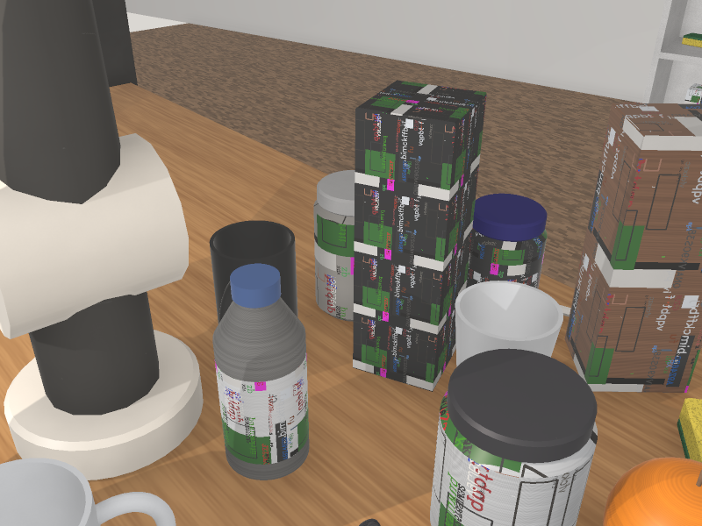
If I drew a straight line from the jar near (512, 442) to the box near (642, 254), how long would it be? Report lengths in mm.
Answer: Best guess: 205 millimeters.
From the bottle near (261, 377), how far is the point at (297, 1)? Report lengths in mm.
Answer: Around 4396 millimeters.
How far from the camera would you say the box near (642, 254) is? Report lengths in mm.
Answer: 486 millimeters.
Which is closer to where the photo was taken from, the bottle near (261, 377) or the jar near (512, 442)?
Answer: The jar.
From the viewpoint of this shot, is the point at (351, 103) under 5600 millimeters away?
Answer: yes
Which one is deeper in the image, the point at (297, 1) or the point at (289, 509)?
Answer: The point at (297, 1) is further.
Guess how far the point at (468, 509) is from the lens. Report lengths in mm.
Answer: It's roughly 383 millimeters from the lens.
